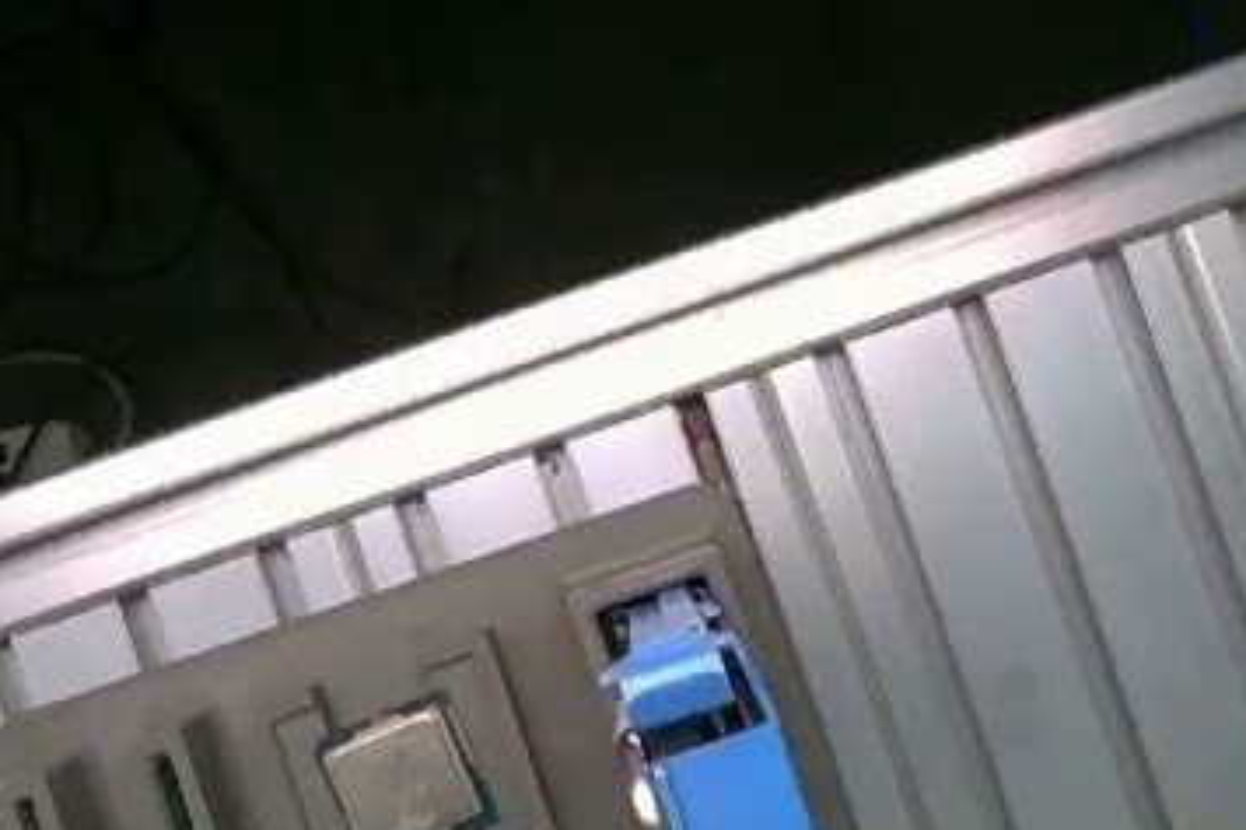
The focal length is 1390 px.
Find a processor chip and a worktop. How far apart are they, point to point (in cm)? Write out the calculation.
Processor chip: pixel (393, 786), depth ≈ 35.2 cm
Worktop: pixel (1244, 464), depth ≈ 37.4 cm
Gap in the image plane ≈ 24.1 cm
Depth gap = 37.4 - 35.2 = 2.2 cm
Distance = √(gap in the image plane² + depth gap²) = √(24.1² + 2.2²) = 24.2 cm
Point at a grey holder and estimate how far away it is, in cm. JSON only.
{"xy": [505, 604], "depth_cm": 36.6}
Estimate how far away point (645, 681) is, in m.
0.216
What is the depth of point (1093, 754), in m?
0.371
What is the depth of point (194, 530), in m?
0.375
